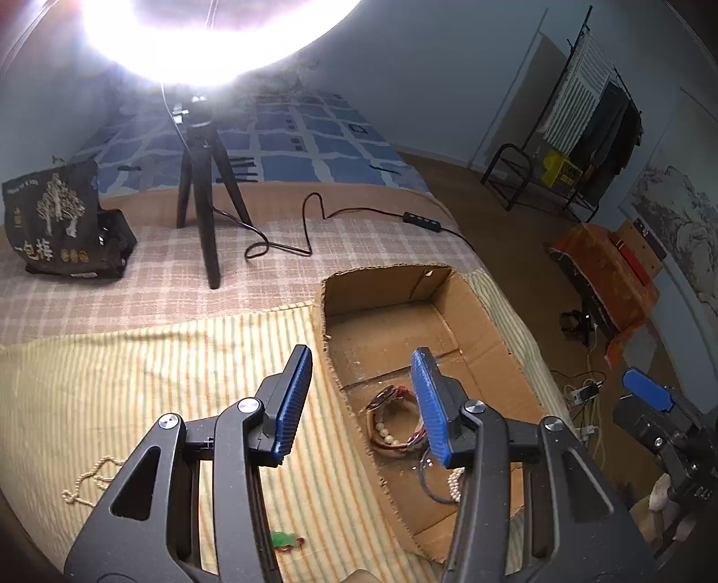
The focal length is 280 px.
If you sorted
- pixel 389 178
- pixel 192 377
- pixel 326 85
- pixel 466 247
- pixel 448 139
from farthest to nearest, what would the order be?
pixel 448 139
pixel 326 85
pixel 389 178
pixel 466 247
pixel 192 377

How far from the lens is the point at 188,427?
0.217 feet

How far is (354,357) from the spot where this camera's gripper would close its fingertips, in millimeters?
143

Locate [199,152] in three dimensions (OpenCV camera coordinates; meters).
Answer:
(-0.156, -0.128, 0.215)

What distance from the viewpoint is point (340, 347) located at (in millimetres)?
271

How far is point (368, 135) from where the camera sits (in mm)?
813

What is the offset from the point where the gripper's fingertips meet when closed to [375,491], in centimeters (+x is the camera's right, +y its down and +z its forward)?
(1.3, 13.5, 4.9)

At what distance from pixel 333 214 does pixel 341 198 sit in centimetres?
5.5

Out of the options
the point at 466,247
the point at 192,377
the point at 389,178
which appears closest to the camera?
the point at 192,377

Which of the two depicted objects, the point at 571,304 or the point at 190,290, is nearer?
the point at 190,290

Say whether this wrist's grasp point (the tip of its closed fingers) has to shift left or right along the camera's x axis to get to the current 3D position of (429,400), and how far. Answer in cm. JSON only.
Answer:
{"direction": "right", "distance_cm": 2.3}

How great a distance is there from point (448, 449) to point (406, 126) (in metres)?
1.872

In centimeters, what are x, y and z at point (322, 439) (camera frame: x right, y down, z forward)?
(-3.2, 13.6, 21.1)

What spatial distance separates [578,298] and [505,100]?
145.8 cm

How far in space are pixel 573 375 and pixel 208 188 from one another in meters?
1.214

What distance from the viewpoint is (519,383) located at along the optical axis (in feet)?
0.780

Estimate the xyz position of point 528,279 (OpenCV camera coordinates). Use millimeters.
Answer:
(798, -16, 1137)

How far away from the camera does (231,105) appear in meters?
0.744

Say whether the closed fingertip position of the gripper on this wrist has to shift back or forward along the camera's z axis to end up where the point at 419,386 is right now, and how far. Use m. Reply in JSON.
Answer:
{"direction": "back", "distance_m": 0.034}

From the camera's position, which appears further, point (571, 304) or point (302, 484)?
point (571, 304)

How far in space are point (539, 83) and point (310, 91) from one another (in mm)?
1732

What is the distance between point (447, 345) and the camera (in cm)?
30.8

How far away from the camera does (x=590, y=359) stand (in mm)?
874

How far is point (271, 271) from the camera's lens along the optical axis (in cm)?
32.1

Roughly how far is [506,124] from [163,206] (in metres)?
2.246

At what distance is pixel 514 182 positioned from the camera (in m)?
2.031
